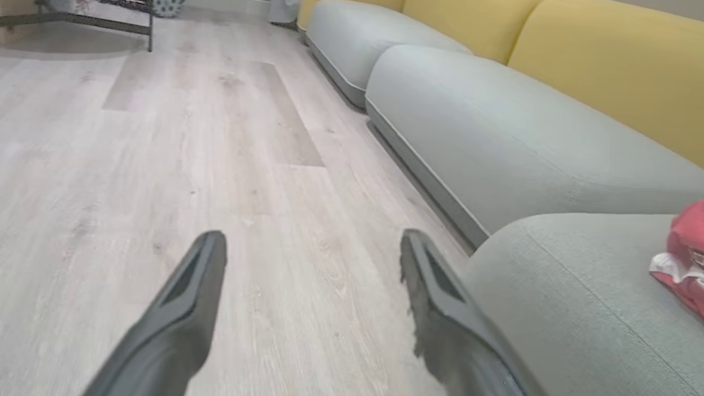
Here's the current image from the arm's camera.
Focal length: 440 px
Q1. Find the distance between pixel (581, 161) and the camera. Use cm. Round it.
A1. 97 centimetres

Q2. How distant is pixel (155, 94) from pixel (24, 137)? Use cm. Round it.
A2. 56 centimetres

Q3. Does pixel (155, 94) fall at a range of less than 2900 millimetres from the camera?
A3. yes

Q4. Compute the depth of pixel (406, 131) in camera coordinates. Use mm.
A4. 1513 millimetres

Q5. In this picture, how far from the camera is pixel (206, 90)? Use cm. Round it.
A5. 182 centimetres

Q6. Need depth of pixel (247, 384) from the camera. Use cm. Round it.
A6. 70 centimetres

